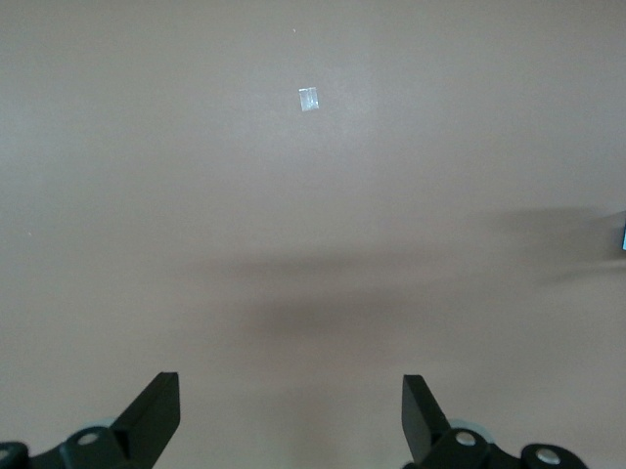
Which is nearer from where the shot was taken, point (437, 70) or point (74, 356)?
point (437, 70)

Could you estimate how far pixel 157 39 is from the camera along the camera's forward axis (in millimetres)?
521

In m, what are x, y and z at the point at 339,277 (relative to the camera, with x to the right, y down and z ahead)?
(0.036, 0.060, 0.580)

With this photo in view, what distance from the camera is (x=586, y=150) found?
533 millimetres

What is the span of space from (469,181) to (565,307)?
0.25 meters

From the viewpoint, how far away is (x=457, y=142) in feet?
1.76

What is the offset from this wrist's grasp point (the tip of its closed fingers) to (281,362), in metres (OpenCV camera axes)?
(-0.046, 0.138, 0.444)

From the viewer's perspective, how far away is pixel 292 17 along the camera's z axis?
1.673 ft

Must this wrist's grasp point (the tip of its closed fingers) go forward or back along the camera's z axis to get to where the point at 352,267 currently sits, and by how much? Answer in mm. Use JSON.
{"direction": "forward", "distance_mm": 412}

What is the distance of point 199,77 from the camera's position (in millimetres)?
529

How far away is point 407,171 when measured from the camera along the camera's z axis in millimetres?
546

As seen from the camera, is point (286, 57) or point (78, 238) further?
point (78, 238)

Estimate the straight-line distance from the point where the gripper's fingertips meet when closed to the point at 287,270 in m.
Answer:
0.42

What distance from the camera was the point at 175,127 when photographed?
544mm

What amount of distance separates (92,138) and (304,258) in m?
0.36

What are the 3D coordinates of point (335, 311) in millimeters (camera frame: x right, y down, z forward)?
(31, 113, 590)

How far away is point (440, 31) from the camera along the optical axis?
50.8cm

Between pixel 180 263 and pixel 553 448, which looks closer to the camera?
pixel 553 448

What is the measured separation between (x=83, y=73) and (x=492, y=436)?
0.84 metres

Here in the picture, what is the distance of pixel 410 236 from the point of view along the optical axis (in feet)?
1.85

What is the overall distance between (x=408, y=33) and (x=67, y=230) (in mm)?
577

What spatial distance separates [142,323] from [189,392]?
138 mm

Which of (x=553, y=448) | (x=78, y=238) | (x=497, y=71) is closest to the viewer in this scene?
(x=553, y=448)

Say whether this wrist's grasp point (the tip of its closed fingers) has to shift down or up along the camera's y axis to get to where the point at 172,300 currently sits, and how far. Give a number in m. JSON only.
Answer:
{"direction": "down", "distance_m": 0.035}

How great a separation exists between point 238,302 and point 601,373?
1.919ft

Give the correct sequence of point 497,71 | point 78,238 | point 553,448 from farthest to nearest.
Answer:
point 78,238, point 497,71, point 553,448

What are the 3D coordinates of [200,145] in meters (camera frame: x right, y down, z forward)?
(-0.168, -0.136, 0.548)
